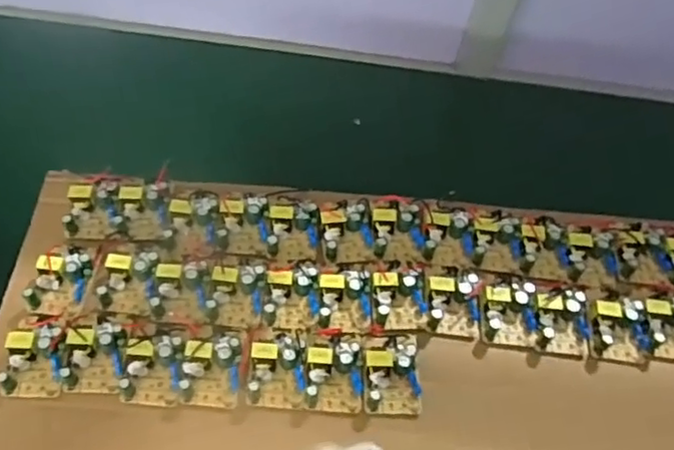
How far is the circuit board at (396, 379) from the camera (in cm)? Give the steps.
Edge pixels: (392, 335), (392, 415)
Physical size ≈ 5.0 cm
Size in pixels = 415 − 335 = 80 px
Focal length ≈ 640 px
Depth = focal length × physical size ÷ size in pixels = 640 × 5.0 ÷ 80 = 40.0 cm
